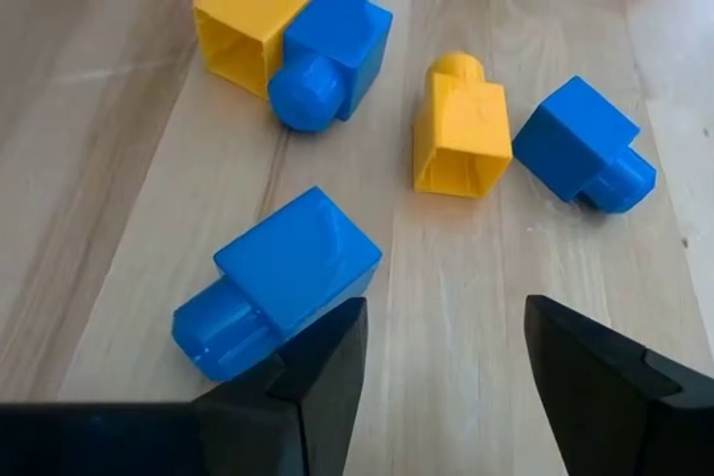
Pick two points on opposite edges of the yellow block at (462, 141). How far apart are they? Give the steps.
Actual span ≈ 6.1 cm
Opposite edges: (462, 53), (462, 197)
Apparent span = 197 − 53 = 144 px
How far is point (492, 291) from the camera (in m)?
0.17
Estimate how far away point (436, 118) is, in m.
0.16
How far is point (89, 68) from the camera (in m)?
0.17
